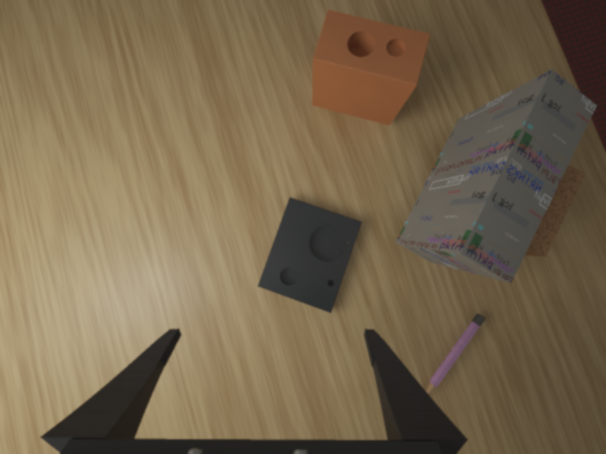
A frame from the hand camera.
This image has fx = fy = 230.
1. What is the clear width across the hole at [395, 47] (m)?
0.015
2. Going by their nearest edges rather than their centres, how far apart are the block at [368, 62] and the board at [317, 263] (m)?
0.104
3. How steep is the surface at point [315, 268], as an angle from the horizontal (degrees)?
0
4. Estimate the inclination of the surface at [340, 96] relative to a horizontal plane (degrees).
90
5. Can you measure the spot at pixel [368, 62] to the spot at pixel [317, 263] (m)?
0.176
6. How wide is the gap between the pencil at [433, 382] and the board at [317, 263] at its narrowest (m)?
0.114
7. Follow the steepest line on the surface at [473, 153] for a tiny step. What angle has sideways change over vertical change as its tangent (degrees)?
12
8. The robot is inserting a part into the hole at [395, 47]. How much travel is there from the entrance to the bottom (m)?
0.005
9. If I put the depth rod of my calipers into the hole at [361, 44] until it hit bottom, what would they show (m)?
0.016
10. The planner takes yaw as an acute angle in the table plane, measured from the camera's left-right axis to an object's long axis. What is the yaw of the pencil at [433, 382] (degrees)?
53
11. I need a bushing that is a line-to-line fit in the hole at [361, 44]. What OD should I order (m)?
0.022
